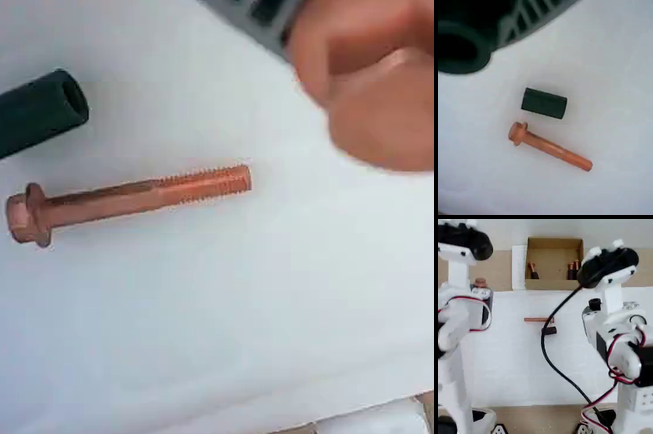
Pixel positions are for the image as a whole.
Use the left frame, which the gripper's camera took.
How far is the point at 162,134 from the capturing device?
1.019 feet

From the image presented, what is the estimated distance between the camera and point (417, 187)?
0.299 meters

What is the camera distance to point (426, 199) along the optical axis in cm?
29.9

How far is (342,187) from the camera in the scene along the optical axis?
1.001 ft
